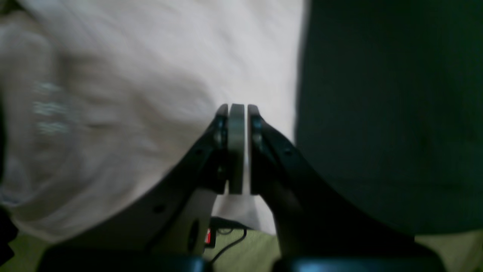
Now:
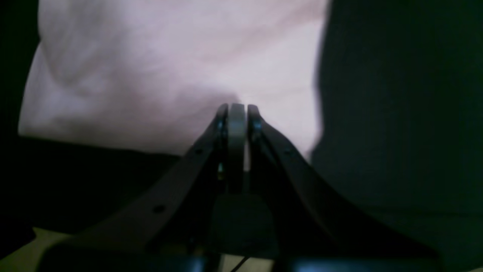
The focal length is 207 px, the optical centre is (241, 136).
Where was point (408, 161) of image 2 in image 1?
[347, 140]
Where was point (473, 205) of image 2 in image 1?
[397, 173]
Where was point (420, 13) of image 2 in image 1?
[350, 28]
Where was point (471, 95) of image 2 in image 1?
[389, 89]
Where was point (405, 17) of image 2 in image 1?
[339, 31]
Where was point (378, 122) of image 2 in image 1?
[324, 110]
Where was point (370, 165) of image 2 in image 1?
[320, 144]
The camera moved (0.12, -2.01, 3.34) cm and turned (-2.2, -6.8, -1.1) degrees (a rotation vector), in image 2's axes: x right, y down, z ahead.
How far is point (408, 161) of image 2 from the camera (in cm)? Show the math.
Same point in image 1: (347, 140)
Lens distortion: small
Without the rotation = (347, 140) rotated by (2.2, 6.8, 1.1) degrees = (380, 134)
Disparity in x = 380 - 408 = -28 px
Pixels from centre = 380 - 241 = 139 px
Depth = (focal length * move right - pixels from centre * move ahead) / disparity = (207 * 0.12 - 139 * 3.34) / (-28) = (24.84 - 464.26) / (-28) = -439.42 / (-28) = 15.7 cm
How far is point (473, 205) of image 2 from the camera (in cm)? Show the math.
Same point in image 1: (397, 173)
Lens distortion: too large to triangulate
Depth by eye ~ 15.9 cm
